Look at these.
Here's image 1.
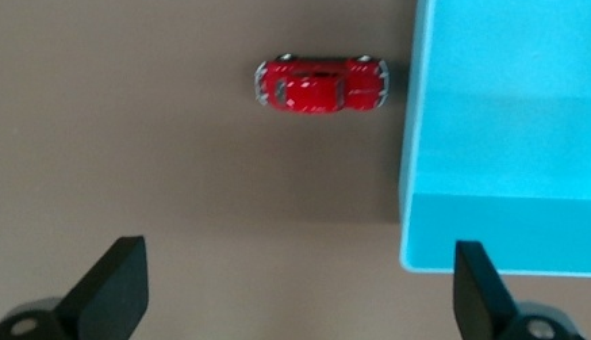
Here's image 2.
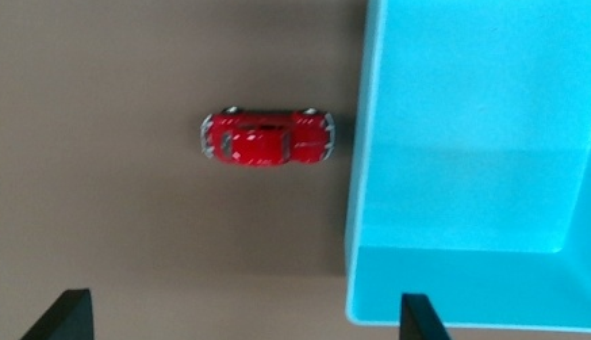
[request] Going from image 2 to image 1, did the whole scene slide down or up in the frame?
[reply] up
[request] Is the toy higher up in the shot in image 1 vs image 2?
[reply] yes
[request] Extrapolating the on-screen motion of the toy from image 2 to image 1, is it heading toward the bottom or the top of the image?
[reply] the top
